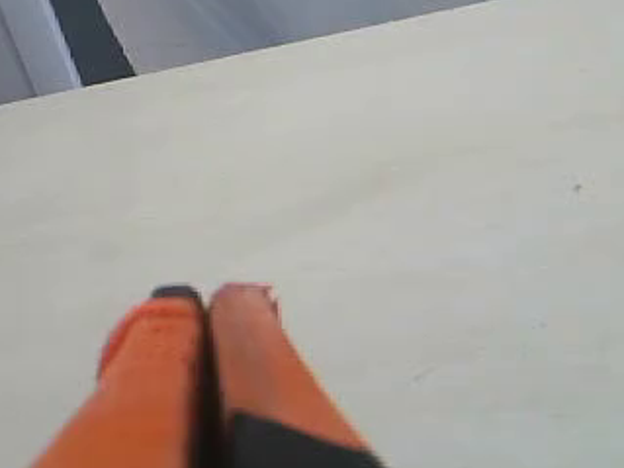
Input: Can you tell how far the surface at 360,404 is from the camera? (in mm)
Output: 406 millimetres
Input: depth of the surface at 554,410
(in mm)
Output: 385 millimetres
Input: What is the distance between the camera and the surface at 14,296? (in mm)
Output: 521 millimetres
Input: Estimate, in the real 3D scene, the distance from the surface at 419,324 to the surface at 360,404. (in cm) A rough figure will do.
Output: 5 centimetres
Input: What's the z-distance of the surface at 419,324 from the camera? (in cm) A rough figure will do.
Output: 44 centimetres
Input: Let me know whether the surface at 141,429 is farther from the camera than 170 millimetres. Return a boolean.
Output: false
